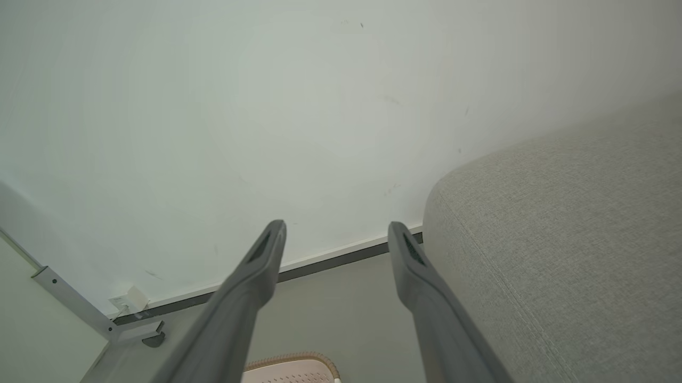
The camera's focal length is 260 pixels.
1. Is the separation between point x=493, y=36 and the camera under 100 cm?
Yes
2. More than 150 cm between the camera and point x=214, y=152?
No
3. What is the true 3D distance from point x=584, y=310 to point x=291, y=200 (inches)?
25.2 in
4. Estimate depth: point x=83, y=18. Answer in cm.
50.5 cm
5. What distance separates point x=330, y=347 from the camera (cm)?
63.0 cm
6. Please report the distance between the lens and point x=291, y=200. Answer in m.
0.732 m
